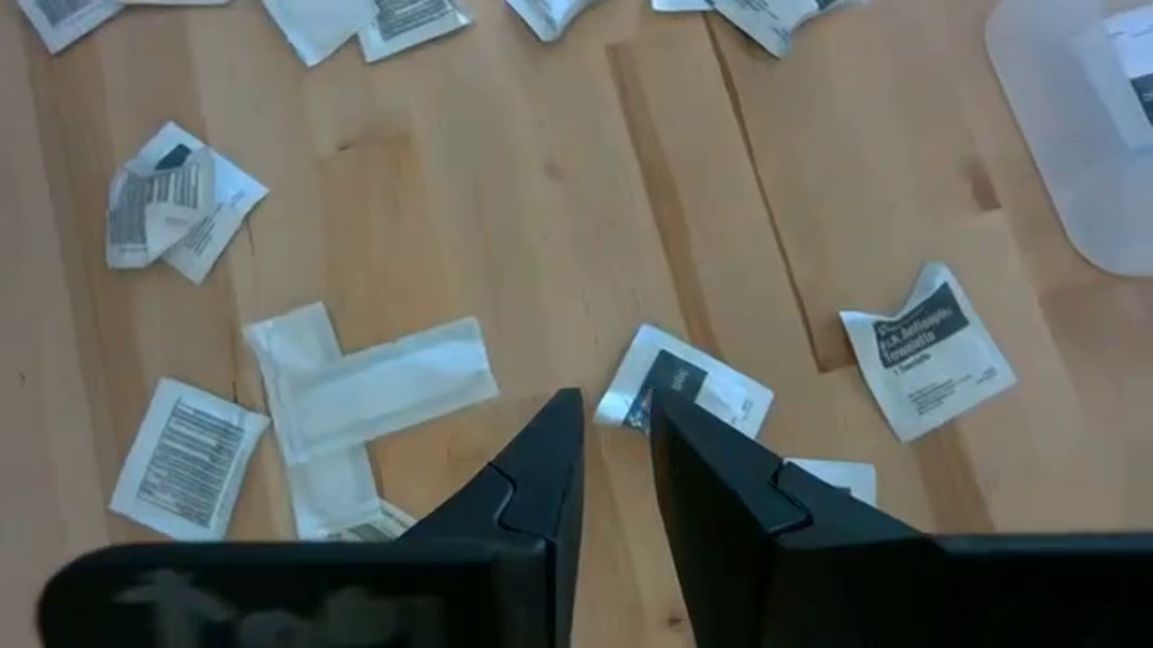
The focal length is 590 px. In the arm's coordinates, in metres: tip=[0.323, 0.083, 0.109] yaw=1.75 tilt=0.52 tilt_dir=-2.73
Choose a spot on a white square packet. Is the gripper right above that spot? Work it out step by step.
White square packet: pixel (662, 362)
Where the gripper would land: (641, 414)
Error right in the image ≈ 0.009 m
Error up in the image ≈ 0.020 m
Image right, in the arm's axes = (cos(yaw), sin(yaw)) = (cos(1.75), sin(1.75)) = (-0.178, 0.984)
Image up, in the arm's axes = (-sin(yaw), cos(yaw)) = (-0.984, -0.178)
Move = error right · image right + error up · image up = 0.009 · (-0.178, 0.984) + 0.020 · (-0.984, -0.178) = (-0.021, 0.005) m
Target = tip + move = (0.323, 0.083) + (-0.021, 0.005) = (0.302, 0.088) m
Length of the move = √((-0.021)² + 0.005²) = 0.022 m
Lined up (within 0.02 m)? 0.022 ≥ 0.02, so no
